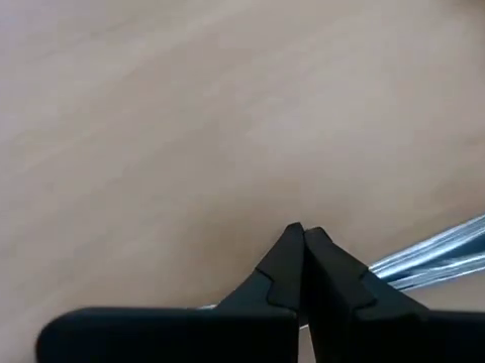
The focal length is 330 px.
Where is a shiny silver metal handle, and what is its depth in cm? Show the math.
Position in the image: (470, 242)
Opposite edges: (464, 222), (481, 269)
Size in the image = √((481 − 464)² + (269 − 222)²) = 50 px
Actual size ≈ 1.7 cm
Depth = focal length × actual size / size in the image = 330 × 1.7 / 50 = 11.2 cm
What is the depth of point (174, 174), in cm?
11.4
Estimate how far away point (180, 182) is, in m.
0.114
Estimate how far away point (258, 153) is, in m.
0.114
